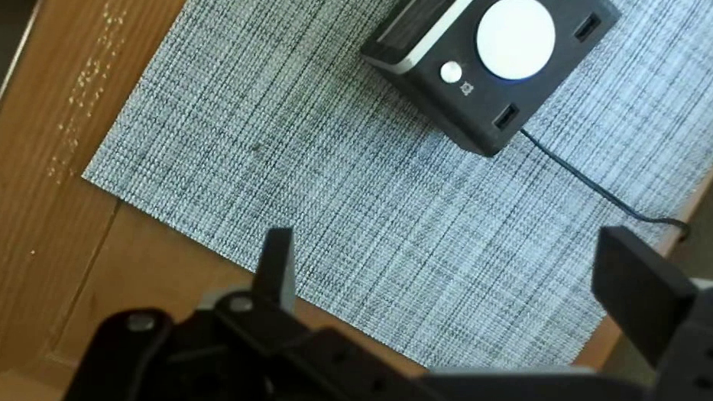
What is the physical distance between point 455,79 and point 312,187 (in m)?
0.117

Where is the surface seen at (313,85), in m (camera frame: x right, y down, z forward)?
(-0.026, -0.069, 0.333)

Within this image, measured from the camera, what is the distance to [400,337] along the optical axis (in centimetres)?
38.1

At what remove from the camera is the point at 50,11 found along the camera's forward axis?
304mm

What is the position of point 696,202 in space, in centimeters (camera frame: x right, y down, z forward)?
(23.0, 0.1, 38.7)

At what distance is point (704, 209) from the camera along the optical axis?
0.437 m

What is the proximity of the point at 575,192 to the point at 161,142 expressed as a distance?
0.266 m

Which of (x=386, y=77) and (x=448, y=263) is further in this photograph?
(x=448, y=263)

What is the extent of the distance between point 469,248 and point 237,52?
193mm

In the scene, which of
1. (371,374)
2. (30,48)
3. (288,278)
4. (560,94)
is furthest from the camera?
(560,94)

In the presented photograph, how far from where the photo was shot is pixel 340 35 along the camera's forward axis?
1.082ft

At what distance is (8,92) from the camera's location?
12.30 inches

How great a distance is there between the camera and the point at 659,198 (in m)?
0.383

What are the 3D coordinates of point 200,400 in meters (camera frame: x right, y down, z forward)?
(-0.032, 0.041, 0.116)

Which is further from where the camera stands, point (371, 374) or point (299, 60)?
point (299, 60)

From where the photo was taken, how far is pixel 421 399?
81mm

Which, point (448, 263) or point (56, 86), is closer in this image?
point (56, 86)

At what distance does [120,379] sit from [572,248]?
0.344 meters

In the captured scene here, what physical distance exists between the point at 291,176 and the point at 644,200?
0.236m

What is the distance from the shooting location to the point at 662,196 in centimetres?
38.3

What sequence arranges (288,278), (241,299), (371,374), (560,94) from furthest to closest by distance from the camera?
(560,94), (288,278), (241,299), (371,374)

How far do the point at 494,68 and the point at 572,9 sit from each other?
48 mm

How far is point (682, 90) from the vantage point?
1.206 ft
